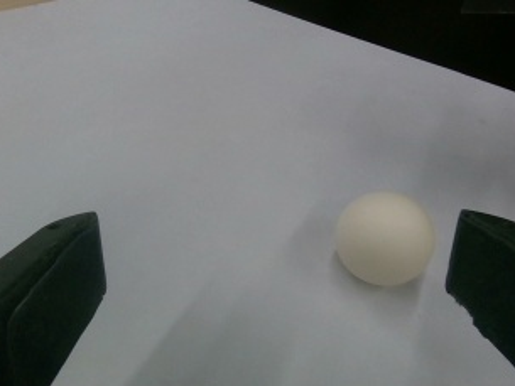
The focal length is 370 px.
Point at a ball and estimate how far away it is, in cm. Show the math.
Position in the image: (385, 236)
Opposite edges: (335, 239), (434, 239)
Size in pixels = 434 - 335 = 99 px
True size ≈ 4.0 cm
Depth = focal length * true size / size in pixels = 370 * 4.0 / 99 = 14.9 cm
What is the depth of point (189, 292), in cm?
15.3
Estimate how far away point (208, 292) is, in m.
0.15
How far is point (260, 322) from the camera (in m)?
0.15
